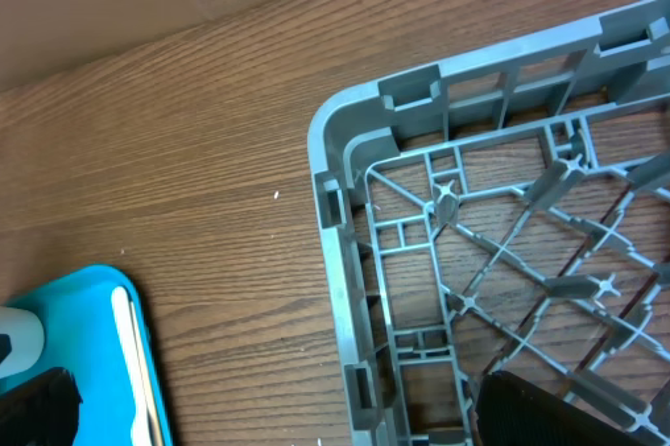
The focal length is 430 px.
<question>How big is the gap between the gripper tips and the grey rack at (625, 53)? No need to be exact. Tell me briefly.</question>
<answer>About 219 mm.</answer>
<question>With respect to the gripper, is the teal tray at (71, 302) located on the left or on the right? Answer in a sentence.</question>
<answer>I'm going with left.</answer>
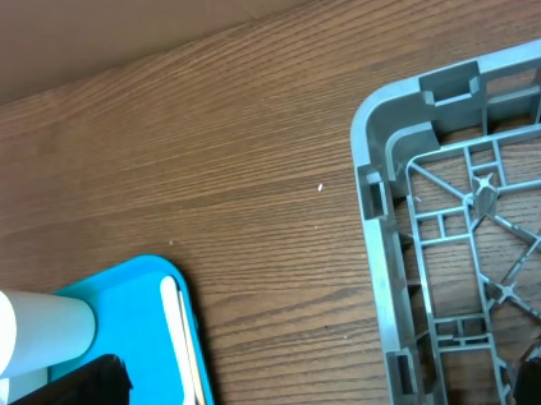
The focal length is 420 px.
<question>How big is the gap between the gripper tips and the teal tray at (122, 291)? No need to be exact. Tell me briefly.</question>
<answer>About 355 mm.</answer>
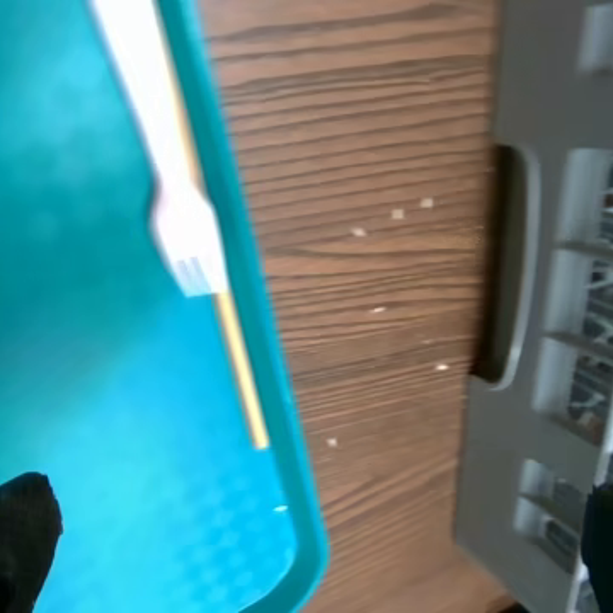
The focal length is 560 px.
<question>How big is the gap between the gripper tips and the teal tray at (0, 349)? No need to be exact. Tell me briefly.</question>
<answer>About 188 mm.</answer>
